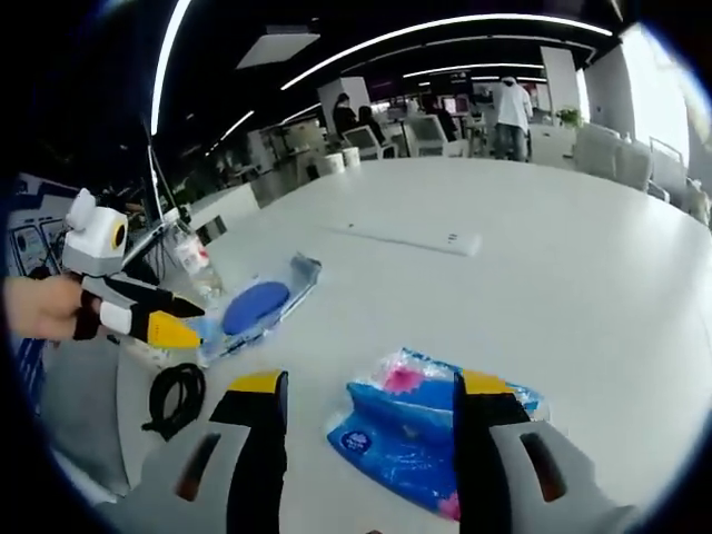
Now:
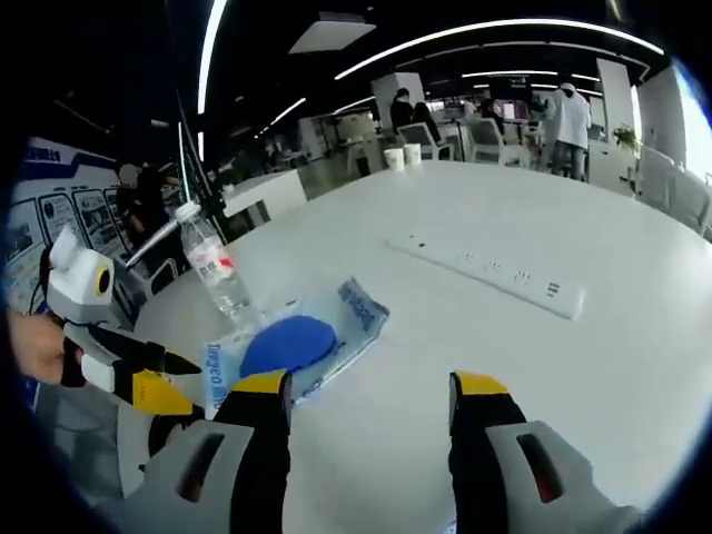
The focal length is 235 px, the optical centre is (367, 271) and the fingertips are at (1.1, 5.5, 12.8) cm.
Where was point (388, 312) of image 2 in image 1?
[320, 263]
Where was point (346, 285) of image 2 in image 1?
[294, 258]
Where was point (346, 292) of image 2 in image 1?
[294, 262]
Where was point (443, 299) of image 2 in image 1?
[365, 256]
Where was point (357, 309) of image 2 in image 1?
[302, 270]
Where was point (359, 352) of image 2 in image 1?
[304, 293]
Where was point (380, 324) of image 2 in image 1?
[316, 273]
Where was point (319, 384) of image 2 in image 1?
[279, 319]
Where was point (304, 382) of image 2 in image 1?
[268, 322]
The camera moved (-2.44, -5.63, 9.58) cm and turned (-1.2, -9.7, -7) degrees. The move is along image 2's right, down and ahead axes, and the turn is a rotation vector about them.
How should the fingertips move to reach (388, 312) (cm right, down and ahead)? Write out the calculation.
Same point in image 1: (320, 263)
Lens distortion: small
Corrected for the turn = (320, 263) rotated by (1.2, 9.7, 7) degrees = (362, 255)
Disparity in y = 255 - 312 = -57 px
Pixels from centre = 255 - 271 = -16 px
Depth = (focal length × move down - pixels from centre × move ahead) / disparity = (235 × (-5.63) - (-16) × 9.58) / (-57) = (-1323.05 - (-153.28)) / (-57) = -1169.77 / (-57) = 20.5 cm
Right of the camera = (x - centre x) × depth / focal length = (388 - 367) × 20.5 / 235 = 1.8 cm
Down from the camera = (y - centre y) × depth / focal length = (312 - 271) × 20.5 / 235 = 3.6 cm
Offset = (right, down, depth) - fingertips = (1.8, 3.6, 20.5) - (1.1, 5.5, 12.8) = (0.7, -1.9, 7.7) cm
Would closing now pinch that exact spot? no
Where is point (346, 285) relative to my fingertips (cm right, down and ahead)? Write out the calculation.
Same point in image 1: (294, 258)
Lens distortion: small
Corrected for the turn = (294, 258) rotated by (1.2, 9.7, 7) degrees = (338, 247)
Disparity in y = 247 - 285 = -38 px
Pixels from centre = 247 - 271 = -24 px
Depth = (focal length × move down - pixels from centre × move ahead) / disparity = (235 × (-5.63) - (-24) × 9.58) / (-38) = (-1323.05 - (-229.92)) / (-38) = -1093.13 / (-38) = 28.8 cm
Right of the camera = (x - centre x) × depth / focal length = (346 - 367) × 28.8 / 235 = -2.6 cm
Down from the camera = (y - centre y) × depth / focal length = (285 - 271) × 28.8 / 235 = 1.7 cm
Offset = (right, down, depth) - fingertips = (-2.6, 1.7, 28.8) - (1.1, 5.5, 12.8) = (-3.7, -3.8, 16.0) cm
Would closing now pinch that exact spot? no
